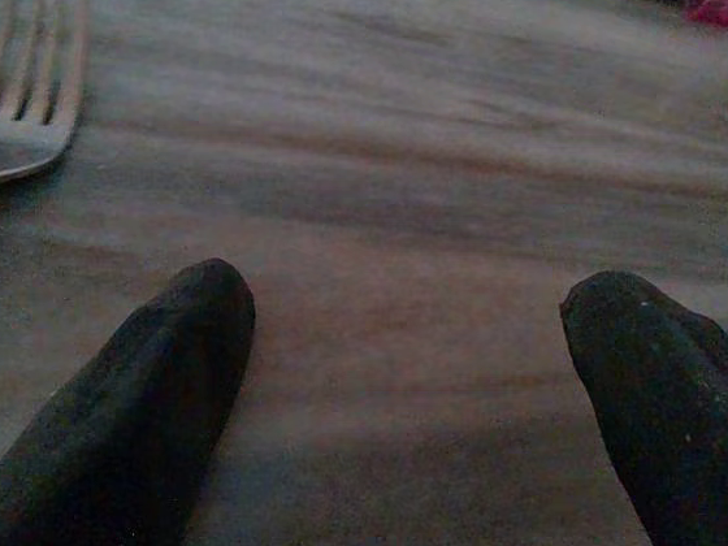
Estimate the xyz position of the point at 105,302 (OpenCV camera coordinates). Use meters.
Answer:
(-0.048, 0.005, 0.099)

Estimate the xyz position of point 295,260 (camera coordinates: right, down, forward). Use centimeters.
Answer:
(-1.5, -0.3, 11.5)

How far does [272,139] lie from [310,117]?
0.016 m

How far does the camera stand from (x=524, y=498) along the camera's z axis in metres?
0.096

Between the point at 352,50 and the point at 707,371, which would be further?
the point at 352,50

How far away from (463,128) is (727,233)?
0.301 feet

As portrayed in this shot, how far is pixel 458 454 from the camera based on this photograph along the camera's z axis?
3.91 inches

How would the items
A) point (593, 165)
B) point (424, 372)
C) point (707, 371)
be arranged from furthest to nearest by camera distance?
point (593, 165)
point (424, 372)
point (707, 371)

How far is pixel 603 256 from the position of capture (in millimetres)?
143

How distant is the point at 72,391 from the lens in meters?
0.065

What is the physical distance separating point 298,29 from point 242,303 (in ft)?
0.410

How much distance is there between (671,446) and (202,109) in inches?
5.07

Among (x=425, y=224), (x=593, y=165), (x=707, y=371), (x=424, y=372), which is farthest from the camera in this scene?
(x=593, y=165)

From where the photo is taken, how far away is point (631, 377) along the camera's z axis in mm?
78

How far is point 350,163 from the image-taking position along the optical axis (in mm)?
140

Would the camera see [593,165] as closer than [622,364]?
No

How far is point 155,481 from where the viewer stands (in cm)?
6.5

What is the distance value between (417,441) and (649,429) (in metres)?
0.041

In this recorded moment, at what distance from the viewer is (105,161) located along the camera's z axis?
0.397 feet

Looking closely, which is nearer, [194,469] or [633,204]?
[194,469]

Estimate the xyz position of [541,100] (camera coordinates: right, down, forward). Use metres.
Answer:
(0.064, -0.062, 0.189)

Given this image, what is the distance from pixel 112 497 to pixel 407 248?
8.2 centimetres

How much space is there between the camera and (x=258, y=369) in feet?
0.331
